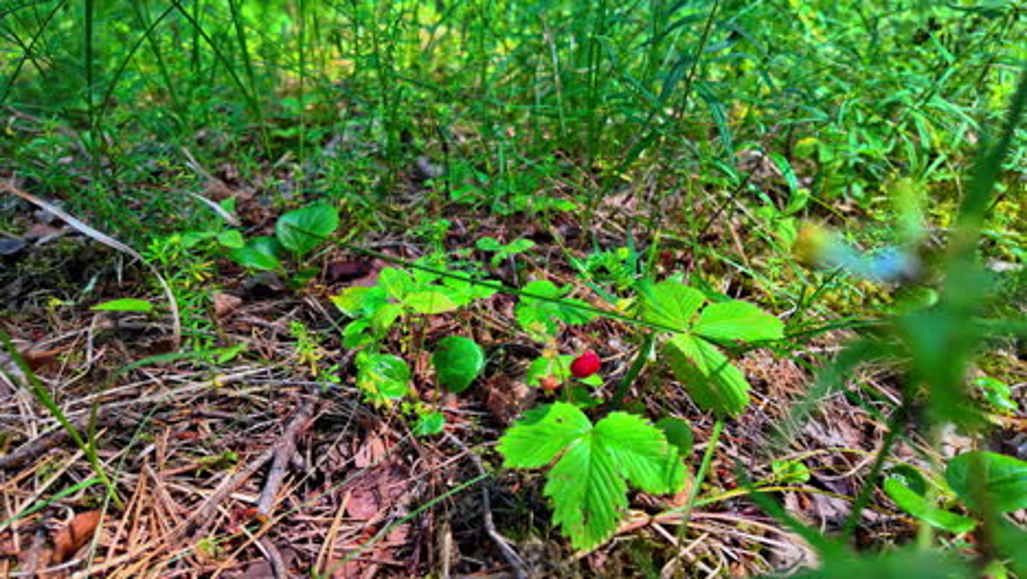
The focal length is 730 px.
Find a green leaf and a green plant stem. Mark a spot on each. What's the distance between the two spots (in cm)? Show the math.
Green leaf: pixel (591, 466), depth: about 22.7 cm
Green plant stem: pixel (701, 474), depth: about 22.9 cm
Difference across the image: about 3.5 cm
Depth difference = 22.9 - 22.7 = 0.2 cm
Total distance = sqrt(difference across the image^2 + depth difference^2) = sqrt(3.5^2 + 0.2^2) = 3.5 cm
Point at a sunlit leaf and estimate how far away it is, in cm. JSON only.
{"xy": [738, 323], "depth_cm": 26.1}
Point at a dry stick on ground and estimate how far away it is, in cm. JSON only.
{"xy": [286, 457], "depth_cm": 26.1}
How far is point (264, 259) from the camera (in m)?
0.327
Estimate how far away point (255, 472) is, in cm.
25.8
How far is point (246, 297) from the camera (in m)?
0.330
